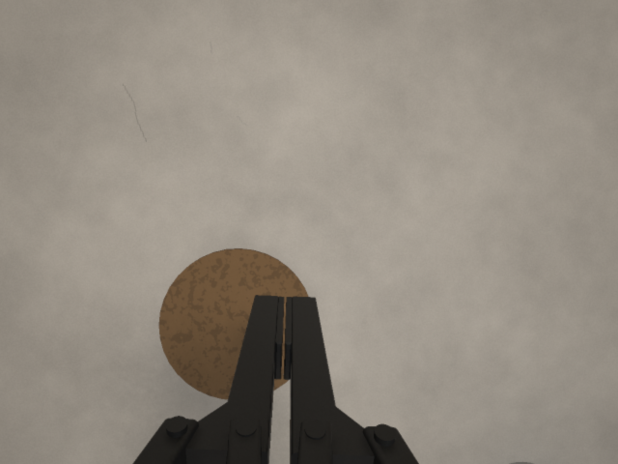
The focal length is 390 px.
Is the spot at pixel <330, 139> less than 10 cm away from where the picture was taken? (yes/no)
no

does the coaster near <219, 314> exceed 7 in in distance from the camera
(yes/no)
yes

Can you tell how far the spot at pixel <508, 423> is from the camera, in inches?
10 in from the camera.

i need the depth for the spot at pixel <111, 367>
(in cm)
The camera is 22 cm from the spot at pixel <111, 367>.

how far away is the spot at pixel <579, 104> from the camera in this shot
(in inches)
It's roughly 10 in from the lens.

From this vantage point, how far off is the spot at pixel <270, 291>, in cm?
It's 23 cm away.

